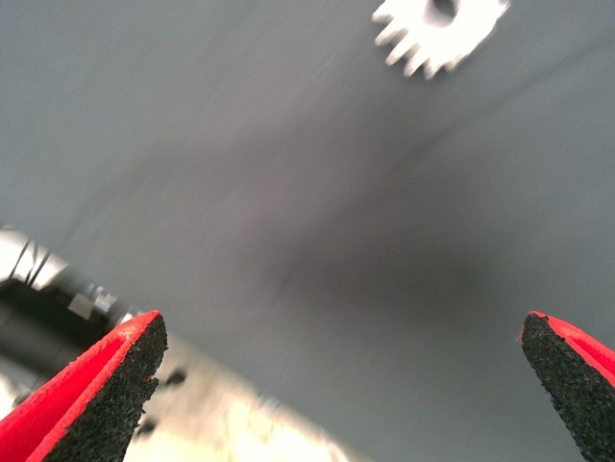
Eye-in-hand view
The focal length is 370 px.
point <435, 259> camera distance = 0.195 metres.
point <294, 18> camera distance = 0.154 metres.
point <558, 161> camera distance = 0.168 metres.
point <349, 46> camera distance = 0.156 metres.
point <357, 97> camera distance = 0.165 metres.
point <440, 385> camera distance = 0.233 metres.
